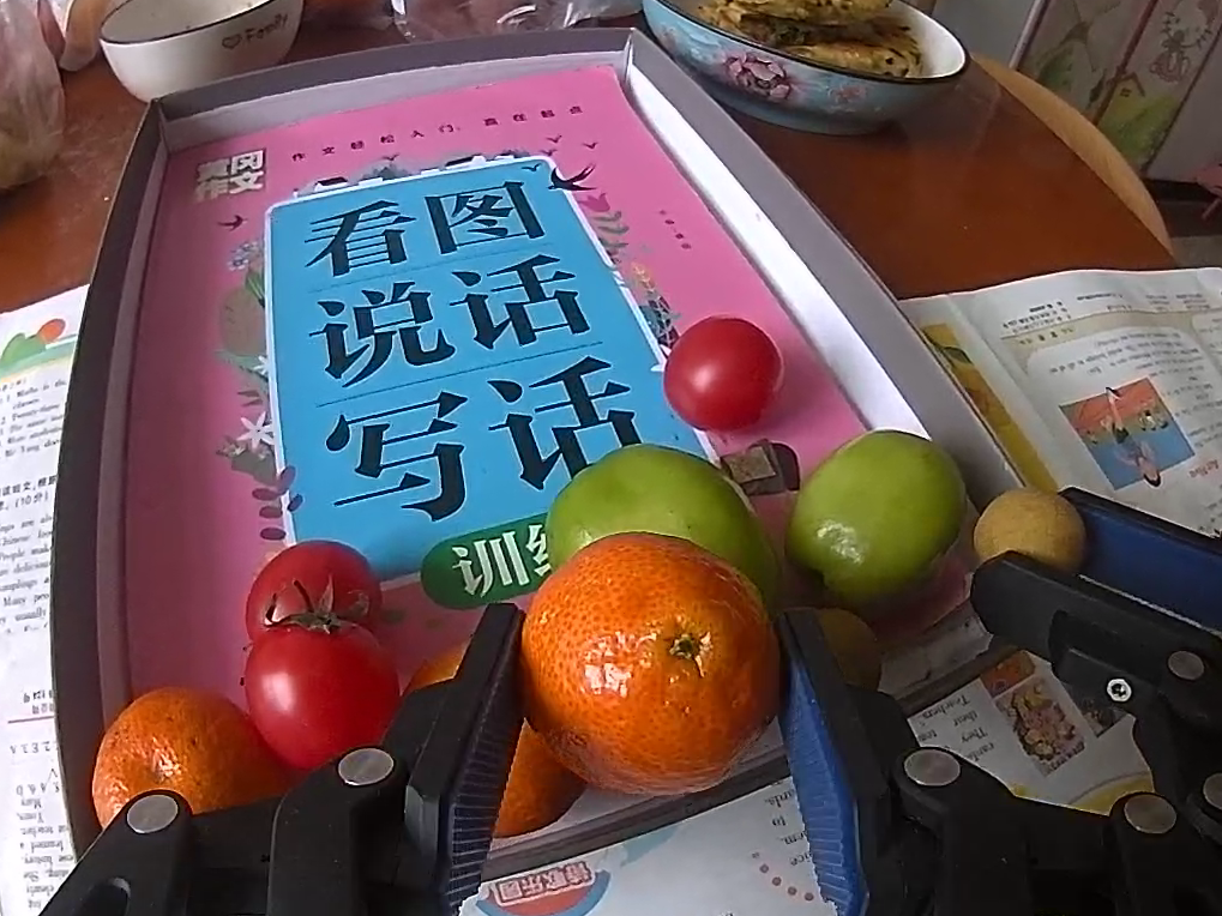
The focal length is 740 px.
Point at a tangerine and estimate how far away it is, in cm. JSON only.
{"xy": [649, 651], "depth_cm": 9.5}
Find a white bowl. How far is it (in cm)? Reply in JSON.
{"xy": [229, 18], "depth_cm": 25.6}
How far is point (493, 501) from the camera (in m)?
0.185
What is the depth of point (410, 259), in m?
0.236
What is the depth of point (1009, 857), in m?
0.062
